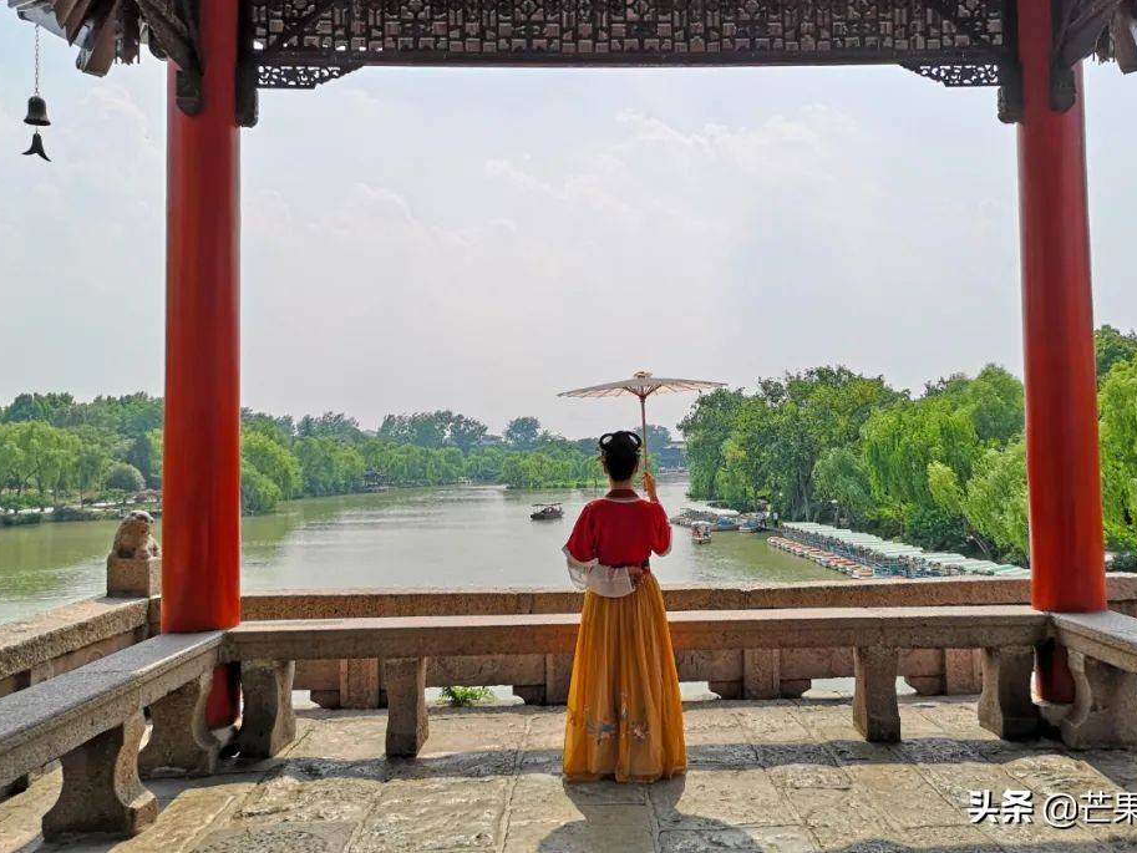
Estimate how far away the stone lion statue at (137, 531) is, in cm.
514.5
